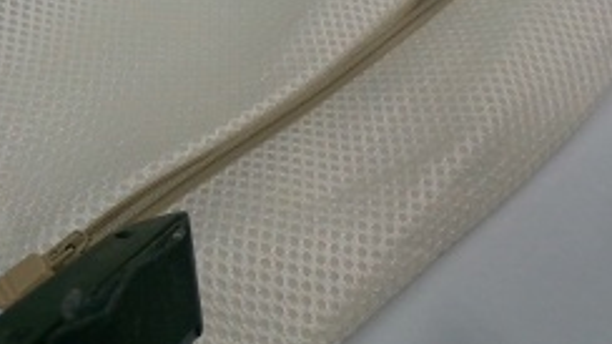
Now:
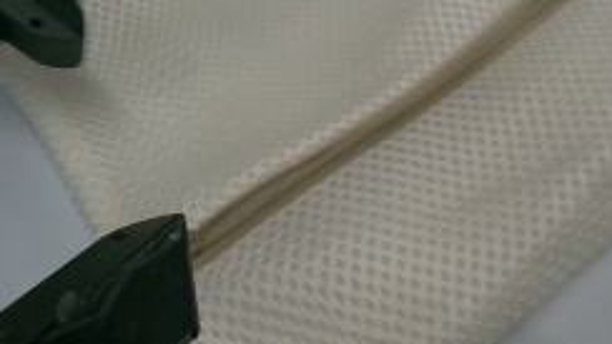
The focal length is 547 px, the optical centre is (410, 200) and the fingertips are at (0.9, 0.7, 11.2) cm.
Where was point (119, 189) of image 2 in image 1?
[6, 196]
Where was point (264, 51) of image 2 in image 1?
[155, 60]
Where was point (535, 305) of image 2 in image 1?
[404, 282]
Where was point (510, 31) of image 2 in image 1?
[388, 37]
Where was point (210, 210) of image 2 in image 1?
[98, 212]
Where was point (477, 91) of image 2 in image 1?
[355, 93]
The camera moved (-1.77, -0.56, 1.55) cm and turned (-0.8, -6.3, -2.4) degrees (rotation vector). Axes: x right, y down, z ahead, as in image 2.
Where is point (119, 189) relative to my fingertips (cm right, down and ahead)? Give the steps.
In image 1: (6, 196)
Lens distortion: small, but the shift is too small to rely on once the turn is undone
Depth by eye ≈ 16.9 cm
Right of the camera = (x - centre x) × depth / focal length = (119 - 410) × 16.9 / 547 = -9.0 cm
Down from the camera = (y - centre y) × depth / focal length = (189 - 200) × 16.9 / 547 = -0.3 cm
Offset = (right, down, depth) - fingertips = (-9.0, -0.3, 16.9) - (0.9, 0.7, 11.2) = (-9.9, -1.0, 5.7) cm
Between the fingers? no
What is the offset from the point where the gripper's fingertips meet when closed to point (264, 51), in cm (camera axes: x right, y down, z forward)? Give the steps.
In image 1: (155, 60)
Lens distortion: small
Corrected for the turn = (155, 60) rotated by (0.8, 6.3, 2.4) degrees = (230, 49)
Disparity in x = 230 - 264 = -34 px
Pixels from centre = 230 - 410 = -180 px
Depth = (focal length × move right - pixels from centre × move ahead) / disparity = (547 × (-1.77) - (-180) × 1.55) / (-34) = (-968.19 - (-279)) / (-34) = -689.19 / (-34) = 20.3 cm
Right of the camera = (x - centre x) × depth / focal length = (264 - 410) × 20.3 / 547 = -5.4 cm
Down from the camera = (y - centre y) × depth / focal length = (51 - 200) × 20.3 / 547 = -5.5 cm
Offset = (right, down, depth) - fingertips = (-5.4, -5.5, 20.3) - (0.9, 0.7, 11.2) = (-6.3, -6.2, 9.1) cm
Between the fingers? no
